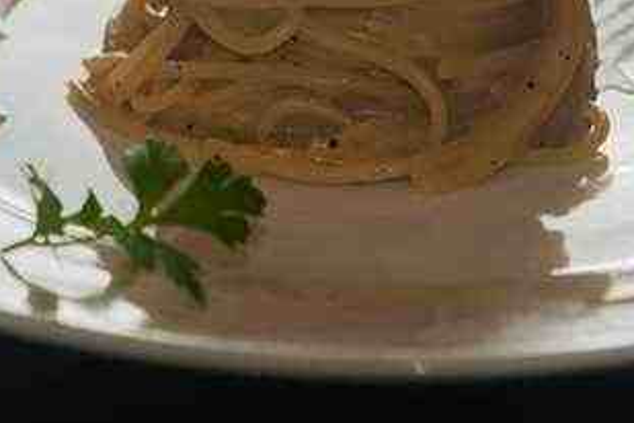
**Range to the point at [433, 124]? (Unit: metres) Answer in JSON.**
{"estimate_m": 0.693}

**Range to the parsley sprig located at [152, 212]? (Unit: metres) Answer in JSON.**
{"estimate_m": 0.652}

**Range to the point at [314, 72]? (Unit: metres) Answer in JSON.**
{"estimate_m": 0.701}

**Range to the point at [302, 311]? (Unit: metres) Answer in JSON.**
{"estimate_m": 0.628}

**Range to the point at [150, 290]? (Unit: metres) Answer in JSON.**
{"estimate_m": 0.632}

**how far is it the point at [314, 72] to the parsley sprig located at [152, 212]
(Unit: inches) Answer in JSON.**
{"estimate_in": 2.4}

